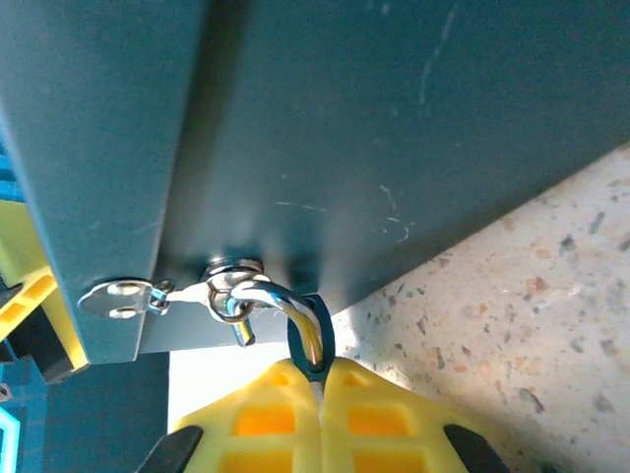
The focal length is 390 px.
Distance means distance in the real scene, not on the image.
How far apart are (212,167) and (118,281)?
36 millimetres

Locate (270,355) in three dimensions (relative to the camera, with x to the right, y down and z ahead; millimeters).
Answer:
(-22, 55, 184)

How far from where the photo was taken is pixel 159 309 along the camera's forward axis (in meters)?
0.088

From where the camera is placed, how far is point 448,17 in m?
0.036

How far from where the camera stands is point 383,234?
7.5cm

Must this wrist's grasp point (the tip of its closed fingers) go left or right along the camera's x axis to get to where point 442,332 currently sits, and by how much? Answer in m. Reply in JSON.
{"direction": "right", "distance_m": 0.026}

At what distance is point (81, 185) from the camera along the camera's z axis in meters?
0.047

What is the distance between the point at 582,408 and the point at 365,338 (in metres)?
0.060

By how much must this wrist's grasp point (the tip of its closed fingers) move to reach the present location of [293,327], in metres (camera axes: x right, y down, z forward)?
(-0.007, -0.013, 0.004)

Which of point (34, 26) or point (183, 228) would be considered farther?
point (183, 228)

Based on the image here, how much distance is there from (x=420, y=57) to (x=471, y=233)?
0.155 feet

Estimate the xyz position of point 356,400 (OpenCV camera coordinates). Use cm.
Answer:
(0.8, 3.0, 7.2)

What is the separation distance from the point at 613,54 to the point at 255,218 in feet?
0.168

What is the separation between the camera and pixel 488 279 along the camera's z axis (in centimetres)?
7.5

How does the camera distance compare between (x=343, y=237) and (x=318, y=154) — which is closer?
(x=318, y=154)

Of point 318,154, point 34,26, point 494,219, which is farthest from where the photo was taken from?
point 494,219

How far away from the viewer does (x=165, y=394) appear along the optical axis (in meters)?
0.646

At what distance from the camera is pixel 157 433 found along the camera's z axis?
629mm

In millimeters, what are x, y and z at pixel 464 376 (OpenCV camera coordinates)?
(30, 28, 79)

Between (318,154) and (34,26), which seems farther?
(318,154)

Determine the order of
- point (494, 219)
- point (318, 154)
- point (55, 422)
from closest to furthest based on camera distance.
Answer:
point (318, 154)
point (494, 219)
point (55, 422)

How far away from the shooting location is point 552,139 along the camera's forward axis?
53 millimetres

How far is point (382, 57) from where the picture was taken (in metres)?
0.039

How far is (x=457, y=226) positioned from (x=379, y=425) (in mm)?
41

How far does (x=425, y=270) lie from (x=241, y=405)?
0.165ft

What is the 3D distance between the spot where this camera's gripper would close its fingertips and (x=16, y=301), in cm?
11.2

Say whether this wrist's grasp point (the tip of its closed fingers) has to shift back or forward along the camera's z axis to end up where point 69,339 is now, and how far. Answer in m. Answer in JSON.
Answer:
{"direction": "forward", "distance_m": 0.133}
